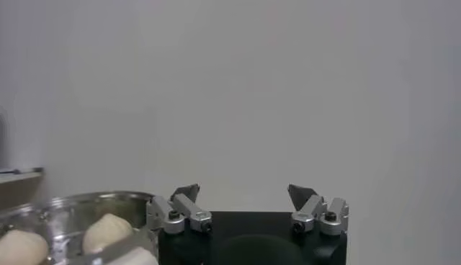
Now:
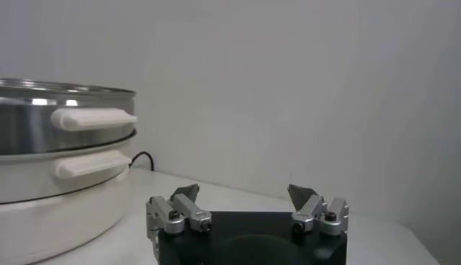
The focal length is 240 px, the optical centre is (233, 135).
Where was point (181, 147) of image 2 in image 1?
hidden
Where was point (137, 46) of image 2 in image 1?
[167, 134]
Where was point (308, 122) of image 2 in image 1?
[375, 206]
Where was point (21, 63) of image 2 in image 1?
[68, 158]
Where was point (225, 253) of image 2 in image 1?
on the gripper
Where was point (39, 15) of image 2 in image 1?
[81, 114]
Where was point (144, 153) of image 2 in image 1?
hidden
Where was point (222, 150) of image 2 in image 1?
hidden
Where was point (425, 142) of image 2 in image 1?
out of view
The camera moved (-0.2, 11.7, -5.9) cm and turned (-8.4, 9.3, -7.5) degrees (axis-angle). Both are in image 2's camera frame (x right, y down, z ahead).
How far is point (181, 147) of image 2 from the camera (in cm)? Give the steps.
In image 1: hidden, so can't triangulate
Depth ≈ 62.9 cm
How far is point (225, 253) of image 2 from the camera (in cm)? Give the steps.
In image 1: it moves with the camera, so can't triangulate
Depth ≈ 12.5 cm
